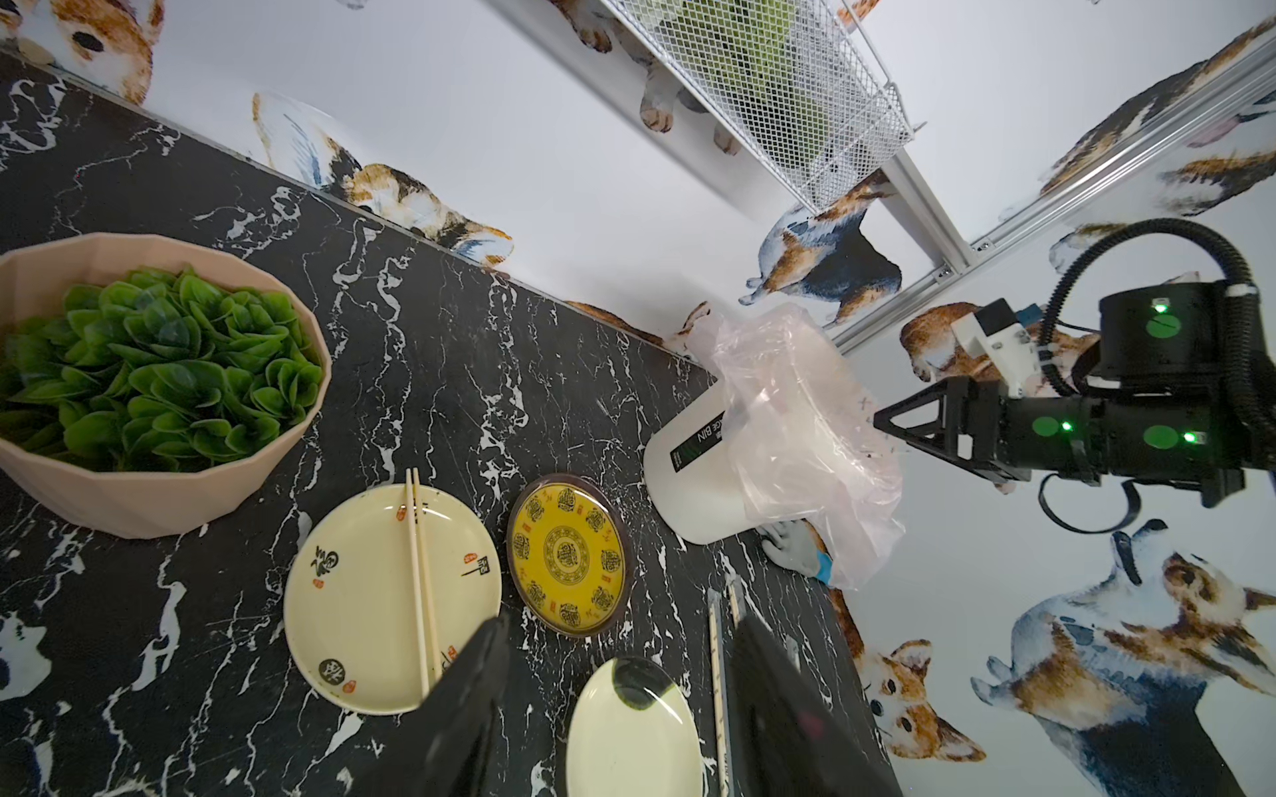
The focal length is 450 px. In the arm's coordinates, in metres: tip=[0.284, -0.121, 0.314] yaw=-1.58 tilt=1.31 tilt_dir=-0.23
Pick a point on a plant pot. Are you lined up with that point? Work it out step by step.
Plant pot: at (130, 505)
Where the gripper would land if lowered vertically: (296, 766)
Gap right in the picture ≈ -0.124 m
Gap up in the picture ≈ 0.080 m
Picture right, in the arm's axes = (cos(yaw), sin(yaw)) = (cos(-1.58), sin(-1.58)) = (-0.009, -1.000)
Picture up, in the arm's axes = (-sin(yaw), cos(yaw)) = (1.000, -0.009)
Move = gap right × picture right + gap up × picture up = -0.124 × (-0.009, -1.000) + 0.080 × (1.000, -0.009) = (0.081, 0.123) m
Goal = tip + move = (0.284, -0.121) + (0.081, 0.123) = (0.365, 0.002) m
Distance to move = √(0.081² + 0.123²) = 0.147 m
Lined up (within 0.02 m)? 0.147 ≥ 0.02, so no
